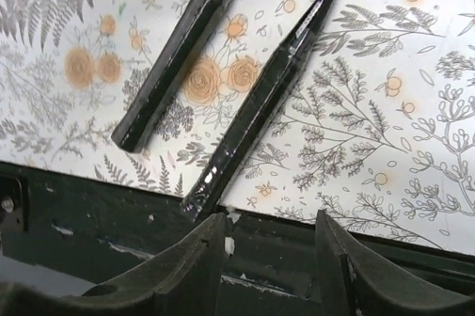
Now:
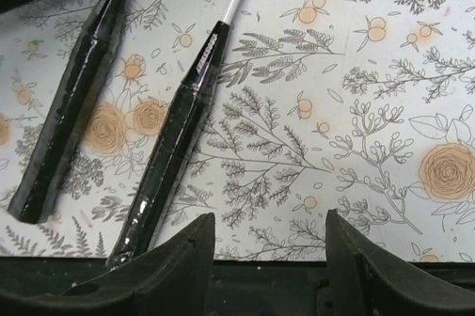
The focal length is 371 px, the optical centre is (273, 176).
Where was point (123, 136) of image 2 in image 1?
[216, 89]
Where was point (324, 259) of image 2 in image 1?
[384, 236]
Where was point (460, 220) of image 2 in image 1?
out of view
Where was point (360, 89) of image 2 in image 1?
[454, 74]
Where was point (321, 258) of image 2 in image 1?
[381, 234]
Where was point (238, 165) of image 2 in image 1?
[317, 132]
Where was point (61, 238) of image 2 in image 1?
[147, 173]
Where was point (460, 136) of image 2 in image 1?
out of view
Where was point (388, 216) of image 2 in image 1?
[458, 206]
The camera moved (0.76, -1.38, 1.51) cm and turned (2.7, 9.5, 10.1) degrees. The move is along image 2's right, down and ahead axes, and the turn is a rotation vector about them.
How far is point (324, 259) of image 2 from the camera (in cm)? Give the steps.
Same point in image 1: (384, 236)
Lens distortion: small
Without the rotation = (384, 236) rotated by (-2.7, -9.5, -10.1) degrees = (330, 237)
Parallax in y = 237 - 259 = -22 px
Pixels from centre = 237 - 176 = 61 px
Depth = (focal length * move down - pixels from centre * move ahead) / parallax = (371 * (-1.38) - 61 * 1.51) / (-22) = (-511.98 - 92.11) / (-22) = -604.09 / (-22) = 27.5 cm
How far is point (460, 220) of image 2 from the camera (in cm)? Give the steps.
Same point in image 1: out of view, so can't triangulate
Depth ≈ 25.0 cm
